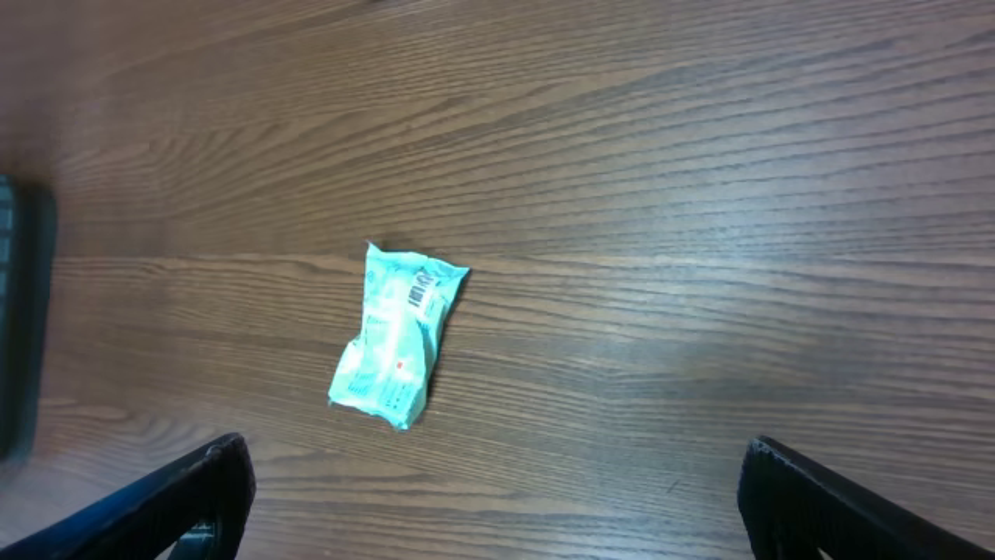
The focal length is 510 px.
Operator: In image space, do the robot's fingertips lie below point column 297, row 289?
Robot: Yes.
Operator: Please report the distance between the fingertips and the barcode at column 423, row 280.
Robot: 27.6 centimeters.
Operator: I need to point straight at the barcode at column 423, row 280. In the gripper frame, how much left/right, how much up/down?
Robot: 5.2 centimeters left and 8.2 centimeters down.
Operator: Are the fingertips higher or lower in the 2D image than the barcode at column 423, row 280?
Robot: Lower.
